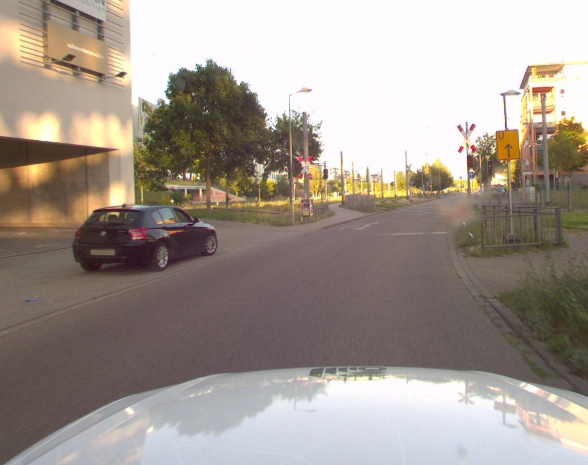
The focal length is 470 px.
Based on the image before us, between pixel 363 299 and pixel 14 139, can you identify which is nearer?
pixel 363 299

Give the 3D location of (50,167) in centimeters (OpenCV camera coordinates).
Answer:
(-1102, -302, 2270)

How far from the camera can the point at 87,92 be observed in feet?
68.6

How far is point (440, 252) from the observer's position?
1193 centimetres

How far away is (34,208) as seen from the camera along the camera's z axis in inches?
893

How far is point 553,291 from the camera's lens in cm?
475

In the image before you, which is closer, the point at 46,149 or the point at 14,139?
the point at 14,139

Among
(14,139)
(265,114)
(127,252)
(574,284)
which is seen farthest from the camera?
(265,114)

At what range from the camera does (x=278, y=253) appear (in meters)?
13.8

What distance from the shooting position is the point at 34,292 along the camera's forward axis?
892 centimetres

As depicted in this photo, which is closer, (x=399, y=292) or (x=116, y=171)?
(x=399, y=292)

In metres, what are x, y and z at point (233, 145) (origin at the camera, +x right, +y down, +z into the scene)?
(-4.12, -6.07, 33.33)

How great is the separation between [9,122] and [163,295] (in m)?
13.2

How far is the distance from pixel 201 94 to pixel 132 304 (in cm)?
2636

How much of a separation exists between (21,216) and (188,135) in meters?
11.4

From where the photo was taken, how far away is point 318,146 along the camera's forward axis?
4780 cm

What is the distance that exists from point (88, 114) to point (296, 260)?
13.9m

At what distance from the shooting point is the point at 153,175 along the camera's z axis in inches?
1523

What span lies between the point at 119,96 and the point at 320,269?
1675cm

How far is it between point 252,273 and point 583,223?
45.4 ft

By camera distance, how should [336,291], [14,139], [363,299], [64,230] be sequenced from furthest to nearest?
[64,230] > [14,139] > [336,291] > [363,299]

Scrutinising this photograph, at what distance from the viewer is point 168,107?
33.9 meters

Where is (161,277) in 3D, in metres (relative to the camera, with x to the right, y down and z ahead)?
(-2.66, 0.87, 10.16)
